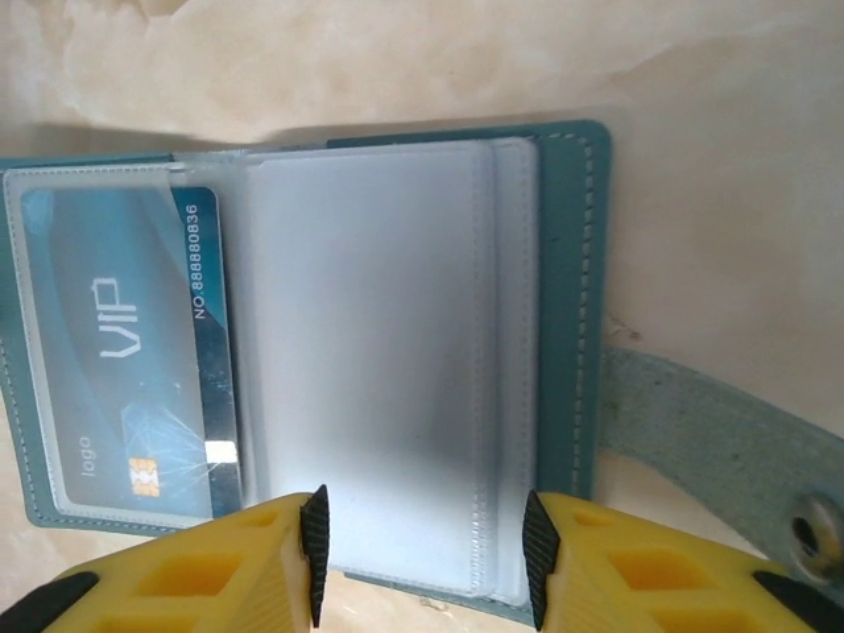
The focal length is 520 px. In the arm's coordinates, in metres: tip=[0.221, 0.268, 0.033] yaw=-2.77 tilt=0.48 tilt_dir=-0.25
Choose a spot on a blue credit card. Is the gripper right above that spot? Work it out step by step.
Blue credit card: at (127, 289)
Going straight down, the gripper lands at: (457, 476)
Error right in the picture ≈ -0.082 m
Error up in the picture ≈ 0.037 m
Picture right, in the arm's axes = (cos(yaw), sin(yaw)) = (cos(-2.77), sin(-2.77)) = (-0.932, -0.363)
Picture up, in the arm's axes = (-sin(yaw), cos(yaw)) = (0.363, -0.932)
Move = error right × picture right + error up × picture up = -0.082 × (-0.932, -0.363) + 0.037 × (0.363, -0.932) = (0.090, -0.005) m
Target = tip + move = (0.221, 0.268) + (0.090, -0.005) = (0.311, 0.263) m
Distance to move = √(0.090² + (-0.005)²) = 0.090 m
Lined up (within 0.02 m)? 0.090 ≥ 0.02, so no
